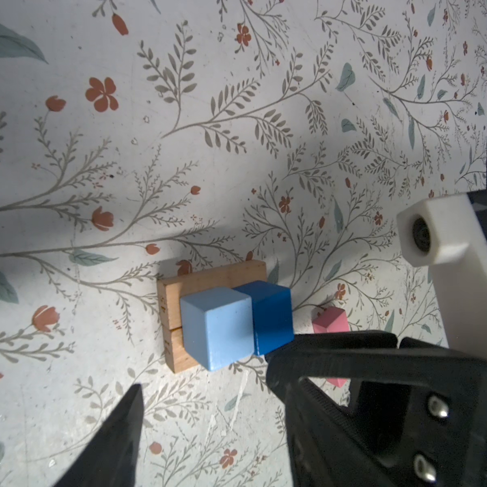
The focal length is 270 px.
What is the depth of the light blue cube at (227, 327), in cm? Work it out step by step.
Actual size ≈ 3.9 cm
Endpoints: (182, 331), (253, 326)
Apparent size = √((253 - 182)² + (331 - 326)²) = 71 px
Distance = focal length · actual size / apparent size = 270 · 3.9 / 71 = 14.8 cm
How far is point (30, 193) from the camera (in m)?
0.129
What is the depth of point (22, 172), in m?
0.127
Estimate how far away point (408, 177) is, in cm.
32.0
